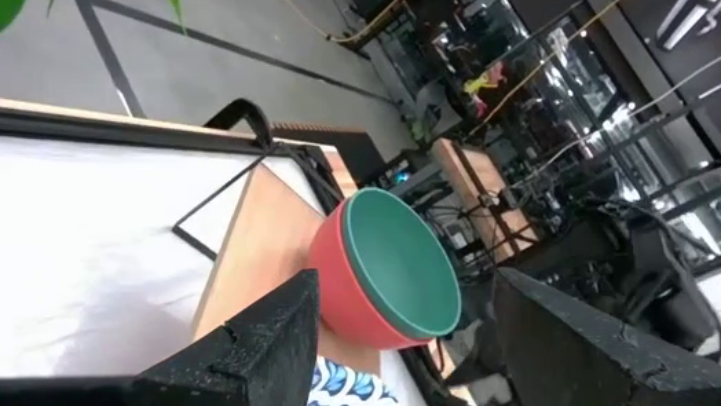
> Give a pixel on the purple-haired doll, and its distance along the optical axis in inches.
Can't see any purple-haired doll
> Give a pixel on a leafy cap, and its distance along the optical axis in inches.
Leafy cap not found
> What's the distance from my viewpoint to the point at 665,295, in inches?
16.5 inches
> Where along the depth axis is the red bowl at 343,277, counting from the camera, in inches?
13.8 inches
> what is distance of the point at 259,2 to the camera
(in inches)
151.4 inches
